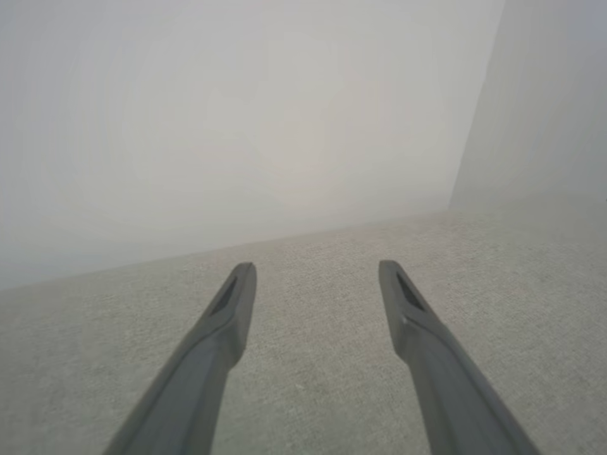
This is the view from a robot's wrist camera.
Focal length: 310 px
Relative to the camera, the point at x=260, y=318 sits at a depth of 9.5 in.
The scene depth at the point at x=112, y=255 is 18.8 in.
From the look of it, the point at x=462, y=331 is 8.7 in from the camera.
Out of the point at x=465, y=183 and the point at x=369, y=285, closest to the camera is the point at x=369, y=285.
Measured from the camera, the point at x=2, y=149 is 14.7 in away.
In camera coordinates, the point at x=66, y=260 has a depth of 18.0 in.
The straight-line distance between the point at x=465, y=183 and the point at x=260, y=318 is 24.6 in.
